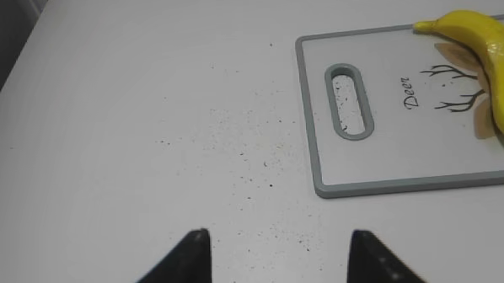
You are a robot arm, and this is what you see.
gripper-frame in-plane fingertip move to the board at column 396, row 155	0.113 meters to the right, 0.067 meters down
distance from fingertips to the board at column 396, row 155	0.294 meters
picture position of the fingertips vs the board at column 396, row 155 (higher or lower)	lower
